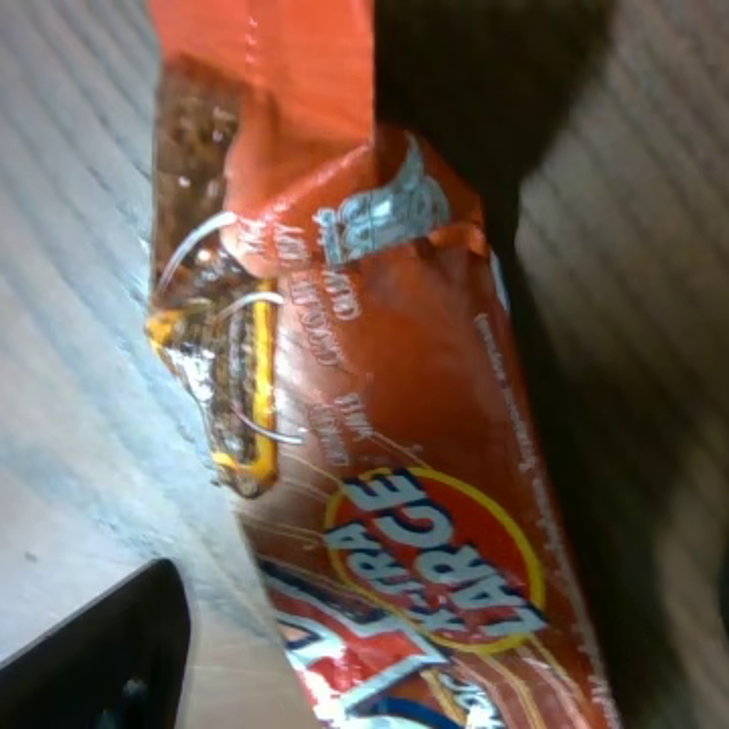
The left/right displacement of the orange snack packet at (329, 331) relative to the tool tip is 12 mm left.
The camera is separated from the orange snack packet by 75 mm.
The gripper, to aim squarely at the orange snack packet, must move in the image up.
